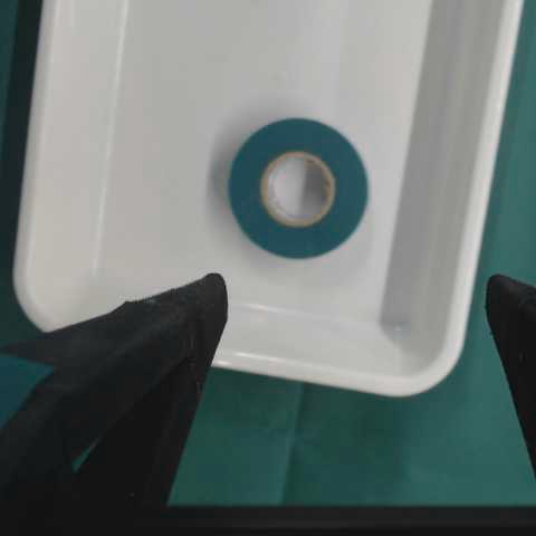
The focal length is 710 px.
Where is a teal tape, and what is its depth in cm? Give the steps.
Location: (308, 136)
Edge pixels: (298, 118), (298, 257)
Span in pixels = 257 - 118 = 139 px
Actual span ≈ 6.9 cm
Depth = focal length × actual span / span in pixels = 710 × 6.9 / 139 = 35.2 cm
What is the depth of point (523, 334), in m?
0.138
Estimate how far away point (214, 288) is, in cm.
15.6
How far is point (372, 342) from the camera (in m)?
0.375
